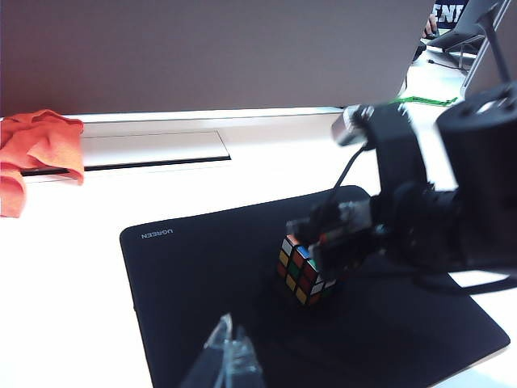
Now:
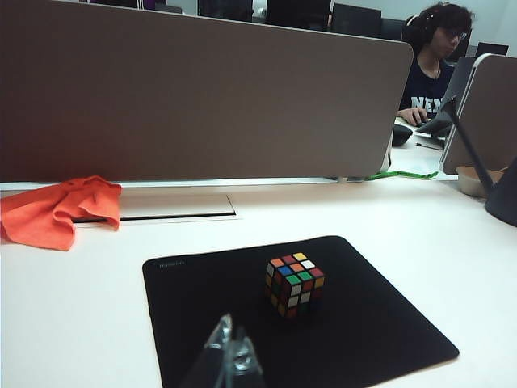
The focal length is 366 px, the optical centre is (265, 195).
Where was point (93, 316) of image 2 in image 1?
[58, 315]
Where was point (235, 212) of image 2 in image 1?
[230, 156]
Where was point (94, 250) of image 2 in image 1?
[53, 215]
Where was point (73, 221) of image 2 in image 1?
[22, 174]
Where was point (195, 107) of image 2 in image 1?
[172, 13]
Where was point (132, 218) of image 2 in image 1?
[100, 167]
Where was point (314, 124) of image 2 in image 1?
[326, 39]
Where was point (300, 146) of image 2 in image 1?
[307, 68]
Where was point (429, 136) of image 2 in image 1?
[440, 50]
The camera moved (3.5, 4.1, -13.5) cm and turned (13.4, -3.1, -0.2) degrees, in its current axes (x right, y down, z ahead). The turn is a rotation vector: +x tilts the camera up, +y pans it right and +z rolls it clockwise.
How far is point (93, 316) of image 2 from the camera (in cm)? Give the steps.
Same point in image 1: (58, 315)
Lens distortion: small
With the camera's turn undone = (58, 315) rotated by (-13.4, 3.1, 0.2) degrees = (62, 413)
Disparity in y = 413 - 316 = 97 px
Pixels from centre = 413 - 195 = 218 px
Depth = (focal length * move down - pixels from centre * move ahead) / disparity = (366 * 4.1 - 218 * (-13.5)) / 97 = (1500.6 - (-2943)) / 97 = 4443.6 / 97 = 45.8 cm
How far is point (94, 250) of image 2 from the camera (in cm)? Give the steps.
Same point in image 1: (53, 215)
Lens distortion: small
With the camera's turn undone = (53, 215) rotated by (-13.4, 3.1, 0.2) degrees = (71, 301)
Disparity in y = 301 - 250 = 51 px
Pixels from centre = 301 - 195 = 106 px
Depth = (focal length * move down - pixels from centre * move ahead) / disparity = (366 * 4.1 - 106 * (-13.5)) / 51 = (1500.6 - (-1431)) / 51 = 2931.6 / 51 = 57.5 cm
